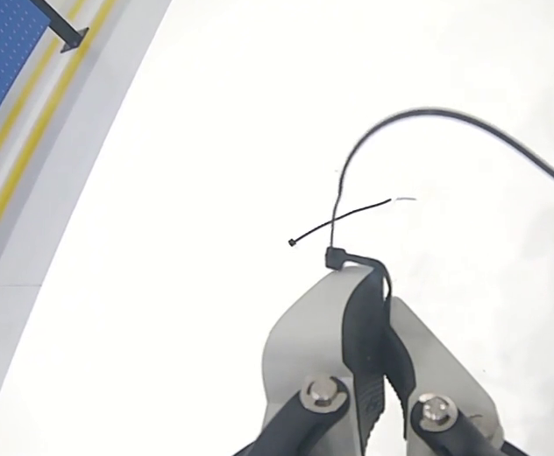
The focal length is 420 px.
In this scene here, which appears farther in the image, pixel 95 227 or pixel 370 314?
pixel 95 227

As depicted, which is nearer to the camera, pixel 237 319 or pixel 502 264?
pixel 502 264

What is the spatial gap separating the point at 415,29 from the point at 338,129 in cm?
11.5

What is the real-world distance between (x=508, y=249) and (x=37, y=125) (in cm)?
229.0

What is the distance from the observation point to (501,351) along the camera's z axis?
0.689 ft

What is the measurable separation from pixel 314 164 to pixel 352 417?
0.280m

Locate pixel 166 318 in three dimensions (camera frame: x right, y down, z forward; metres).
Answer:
(-0.087, 0.072, 0.351)

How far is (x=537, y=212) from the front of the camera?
0.238 meters

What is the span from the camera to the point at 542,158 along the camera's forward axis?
0.832 ft

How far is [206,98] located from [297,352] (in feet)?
1.336

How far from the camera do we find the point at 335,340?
10.3 cm

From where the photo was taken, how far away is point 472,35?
33.7cm

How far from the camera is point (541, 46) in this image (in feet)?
0.979

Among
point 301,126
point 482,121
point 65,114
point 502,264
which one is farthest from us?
point 65,114

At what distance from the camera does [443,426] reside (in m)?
0.077

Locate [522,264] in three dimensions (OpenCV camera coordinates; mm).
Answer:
(144, 19, 227)

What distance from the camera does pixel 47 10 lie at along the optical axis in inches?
87.71

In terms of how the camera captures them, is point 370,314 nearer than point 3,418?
Yes

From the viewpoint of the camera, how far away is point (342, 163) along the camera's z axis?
0.338 metres

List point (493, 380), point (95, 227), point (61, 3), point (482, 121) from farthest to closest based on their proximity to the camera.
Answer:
point (61, 3) → point (95, 227) → point (482, 121) → point (493, 380)

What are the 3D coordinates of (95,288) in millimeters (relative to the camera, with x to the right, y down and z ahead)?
(-162, 56, 413)

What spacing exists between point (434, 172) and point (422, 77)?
9.6 centimetres

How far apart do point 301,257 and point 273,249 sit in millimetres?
27
